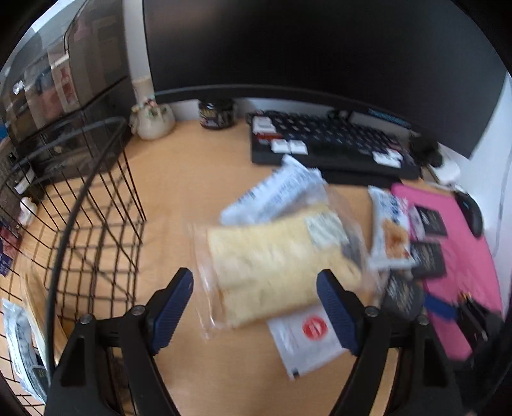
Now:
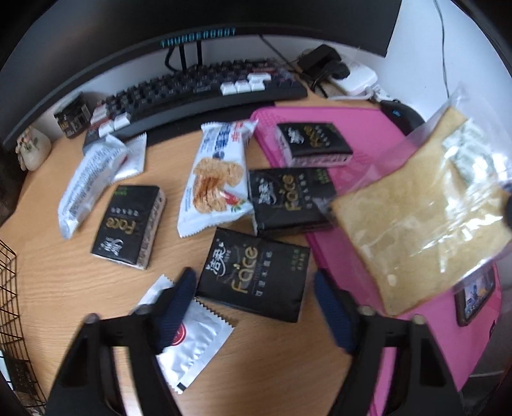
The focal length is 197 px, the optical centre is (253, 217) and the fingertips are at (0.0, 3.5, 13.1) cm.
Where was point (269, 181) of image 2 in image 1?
[417, 247]
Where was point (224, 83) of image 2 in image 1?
[375, 151]
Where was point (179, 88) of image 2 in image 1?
[343, 140]
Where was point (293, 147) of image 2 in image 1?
[425, 226]
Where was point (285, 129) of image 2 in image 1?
[420, 211]
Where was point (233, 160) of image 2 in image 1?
[405, 228]
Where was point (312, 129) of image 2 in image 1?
[431, 214]
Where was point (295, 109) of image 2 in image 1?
[416, 191]
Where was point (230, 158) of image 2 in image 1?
[404, 227]
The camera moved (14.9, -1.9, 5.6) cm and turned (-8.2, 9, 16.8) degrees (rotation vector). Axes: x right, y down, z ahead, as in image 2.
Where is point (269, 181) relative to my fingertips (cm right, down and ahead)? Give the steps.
Same point in image 1: (417, 247)
Lens distortion: too large to triangulate
Depth ≈ 13.8 cm
Right of the camera = (x − centre x) × depth / focal length = (269 − 253) × 13.8 / 197 = 1.1 cm
Down from the camera = (y − centre y) × depth / focal length = (181 − 217) × 13.8 / 197 = -2.5 cm
From the fingertips = (right, down, depth) − fingertips = (1.1, -2.5, 13.8) − (0.0, 3.5, 13.1) = (1.1, -6.0, 0.7) cm
Would the fingertips close on that exact spot? no
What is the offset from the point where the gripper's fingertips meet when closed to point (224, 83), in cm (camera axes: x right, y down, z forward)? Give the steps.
Same point in image 1: (375, 151)
Lens distortion: too large to triangulate
Depth ≈ 20.9 cm
Right of the camera ≈ -3.7 cm
Down from the camera ≈ -17.4 cm
From the fingertips = (right, down, depth) − fingertips = (-3.7, -17.4, 20.9) − (0.0, 3.5, 13.1) = (-3.7, -20.9, 7.8) cm
Would the fingertips close on that exact spot? no
